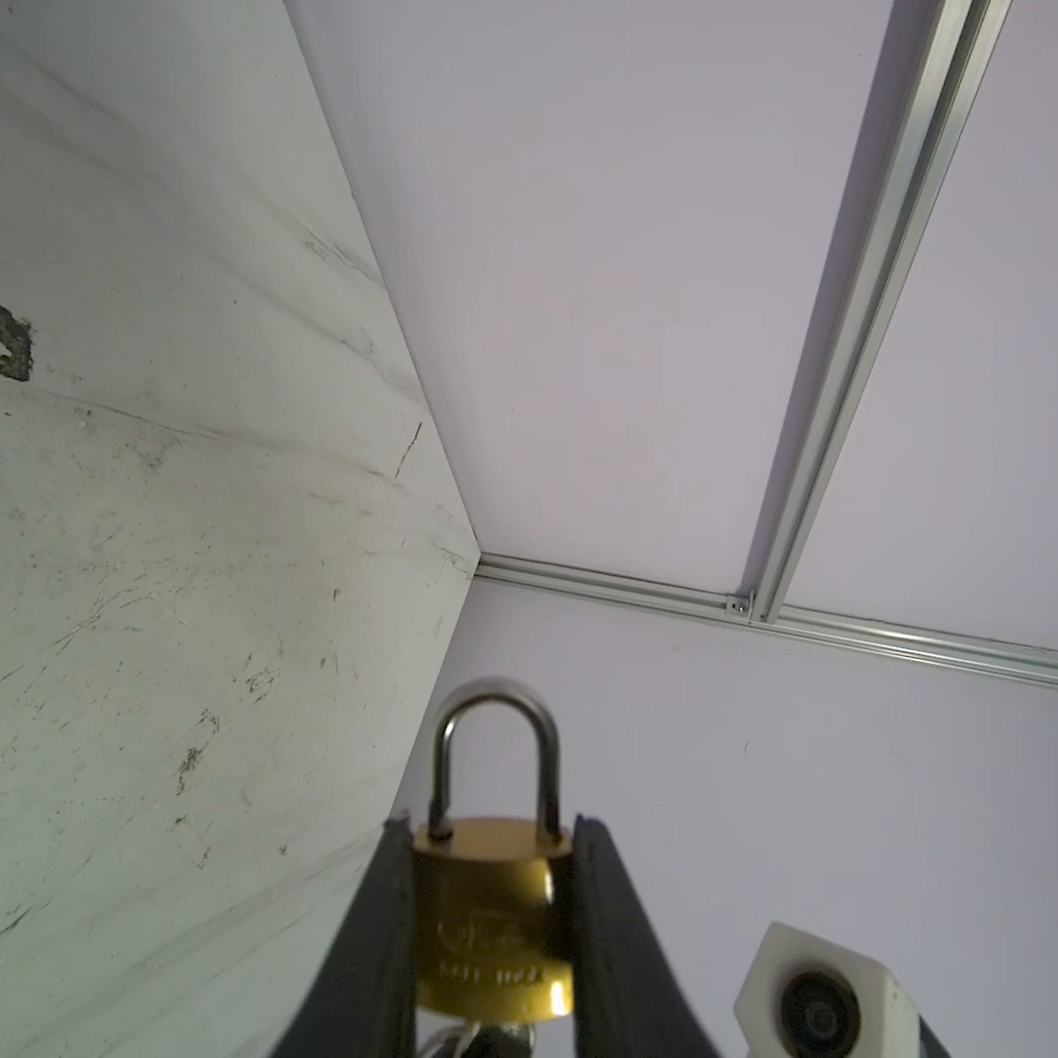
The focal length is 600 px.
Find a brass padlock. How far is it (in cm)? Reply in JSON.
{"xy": [492, 868], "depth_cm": 7.9}
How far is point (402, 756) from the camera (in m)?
0.698
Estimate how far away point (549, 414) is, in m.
0.633
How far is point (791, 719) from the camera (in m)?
0.722
